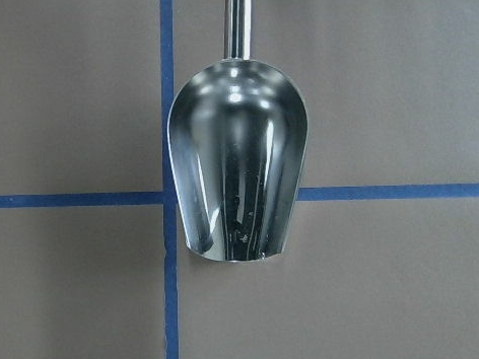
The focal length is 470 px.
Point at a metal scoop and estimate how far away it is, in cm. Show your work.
Pixel: (238, 155)
Opposite edges: (181, 89), (296, 89)
Apparent size = 296 − 181 = 115 px
Real size ≈ 7.8 cm
Depth = focal length × real size ÷ apparent size = 470 × 7.8 ÷ 115 = 31.9 cm
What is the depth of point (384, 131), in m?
0.356
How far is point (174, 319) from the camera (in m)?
0.358
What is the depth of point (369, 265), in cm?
34.9
